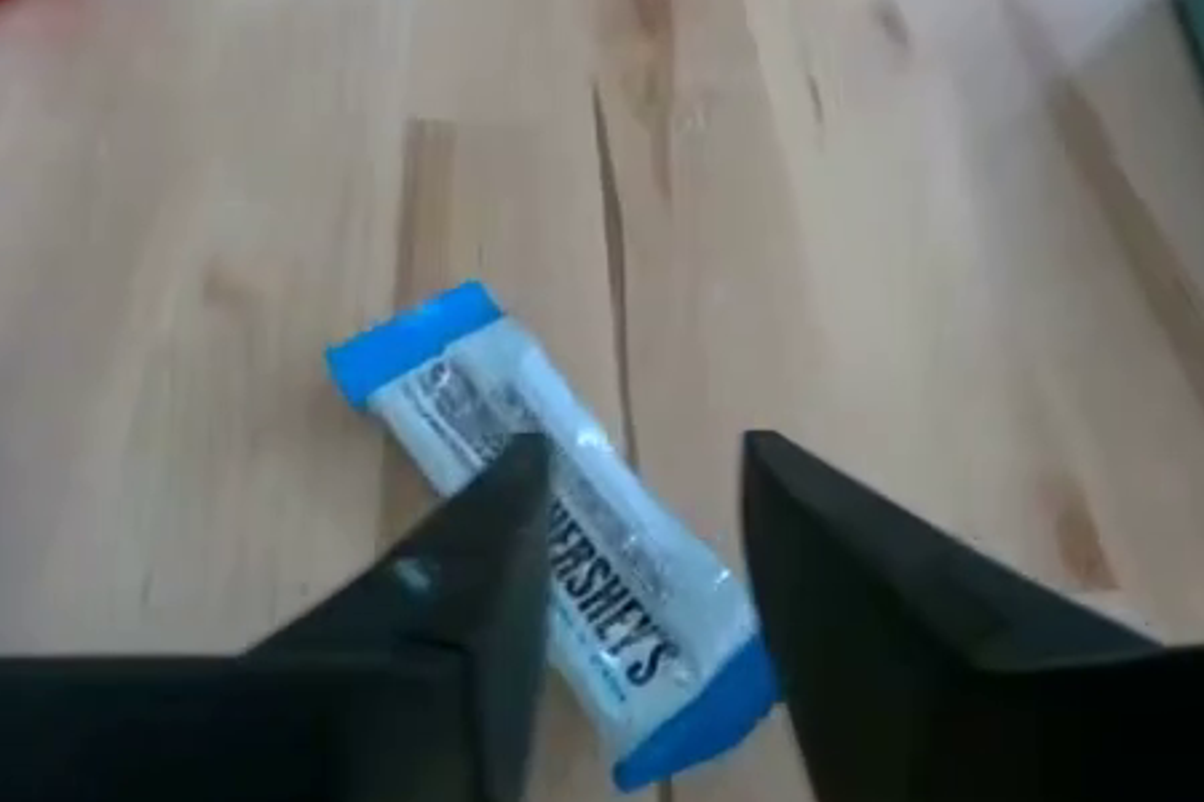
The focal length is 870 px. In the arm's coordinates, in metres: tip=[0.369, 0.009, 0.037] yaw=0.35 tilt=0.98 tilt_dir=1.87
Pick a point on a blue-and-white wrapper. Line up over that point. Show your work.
Blue-and-white wrapper: pixel (611, 541)
Where the gripper would land: (651, 529)
Offset right in the picture ≈ -0.006 m
Offset up in the picture ≈ -0.002 m
Picture right, in the arm's axes = (cos(yaw), sin(yaw)) = (cos(0.35), sin(0.35)) = (0.939, 0.343)
Picture up, in the arm's axes = (-sin(yaw), cos(yaw)) = (-0.343, 0.939)
Move = offset right × picture right + offset up × picture up = -0.006 × (0.939, 0.343) + (-0.002) × (-0.343, 0.939) = (-0.005, -0.004) m
Target = tip + move = (0.369, 0.009) + (-0.005, -0.004) = (0.364, 0.005) m
Distance to move = √((-0.005)² + (-0.004)²) = 0.006 m
Lined up already (within 0.02 m)? 0.006 < 0.02, so yes
